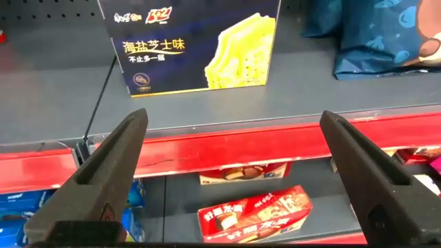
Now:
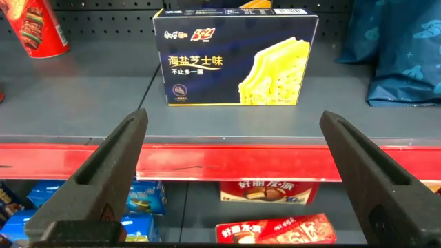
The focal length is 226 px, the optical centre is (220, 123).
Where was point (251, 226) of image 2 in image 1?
[232, 206]
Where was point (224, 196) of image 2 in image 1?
[204, 180]
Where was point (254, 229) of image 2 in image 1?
[235, 209]
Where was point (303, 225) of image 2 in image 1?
[281, 199]
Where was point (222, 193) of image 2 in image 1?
[202, 177]
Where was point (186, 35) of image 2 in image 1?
[140, 17]
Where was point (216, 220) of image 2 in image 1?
[197, 204]
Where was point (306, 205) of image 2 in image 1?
[283, 178]
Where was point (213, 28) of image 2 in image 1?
[170, 7]
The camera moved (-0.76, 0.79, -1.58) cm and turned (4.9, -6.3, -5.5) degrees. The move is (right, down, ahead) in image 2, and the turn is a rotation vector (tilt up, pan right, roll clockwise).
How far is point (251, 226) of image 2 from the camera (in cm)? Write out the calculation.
Match in image 1: (232, 206)
Lens distortion: small
Without the rotation = (232, 206) rotated by (-4.9, 6.3, 5.5) degrees = (249, 232)
Disparity in y = 232 - 226 = 6 px, too small to triangulate
Depth ≈ 59.4 cm
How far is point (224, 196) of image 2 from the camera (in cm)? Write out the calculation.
Match in image 1: (204, 180)
Lens distortion: small
Without the rotation = (204, 180) rotated by (-4.9, 6.3, 5.5) degrees = (222, 200)
Disparity in y = 200 - 196 = 4 px, too small to triangulate
Depth ≈ 75.8 cm
